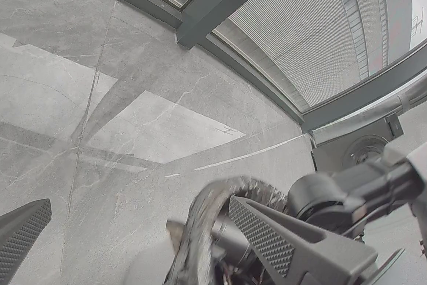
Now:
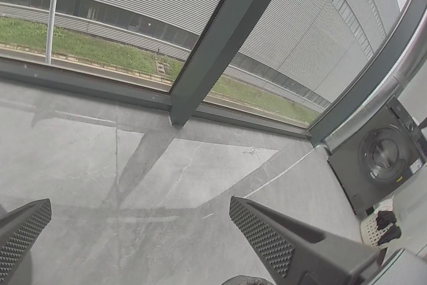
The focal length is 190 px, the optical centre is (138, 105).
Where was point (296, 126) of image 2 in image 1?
[294, 105]
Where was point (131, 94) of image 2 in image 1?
out of view
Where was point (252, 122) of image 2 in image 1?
[258, 80]
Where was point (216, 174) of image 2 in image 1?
[217, 114]
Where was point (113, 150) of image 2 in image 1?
[99, 41]
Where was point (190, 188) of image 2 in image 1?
[187, 118]
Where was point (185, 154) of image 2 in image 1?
[186, 79]
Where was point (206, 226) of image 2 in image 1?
[198, 172]
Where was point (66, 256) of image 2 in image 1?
out of view
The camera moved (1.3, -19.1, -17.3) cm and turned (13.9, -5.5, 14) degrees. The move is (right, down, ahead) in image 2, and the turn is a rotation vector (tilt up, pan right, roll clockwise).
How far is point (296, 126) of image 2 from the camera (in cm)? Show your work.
Same point in image 1: (294, 105)
Lens distortion: too large to triangulate
Depth by eye ≈ 126.9 cm
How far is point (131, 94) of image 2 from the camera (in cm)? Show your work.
Same point in image 1: out of view, so can't triangulate
Depth by eye ≈ 87.7 cm
